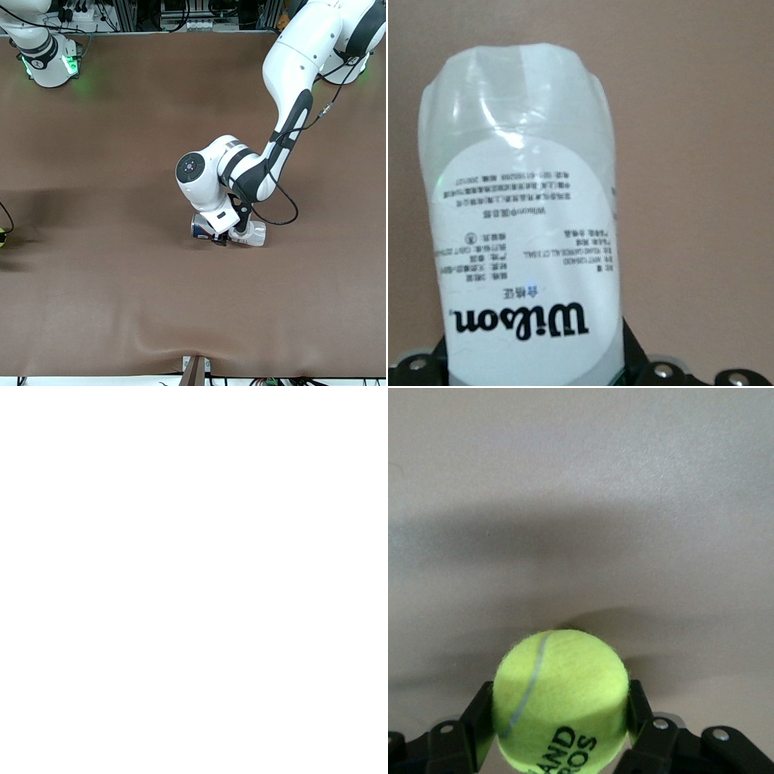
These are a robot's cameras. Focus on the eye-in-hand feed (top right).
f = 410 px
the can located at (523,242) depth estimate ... 12 cm
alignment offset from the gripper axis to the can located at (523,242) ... 0 cm left, then 5 cm up
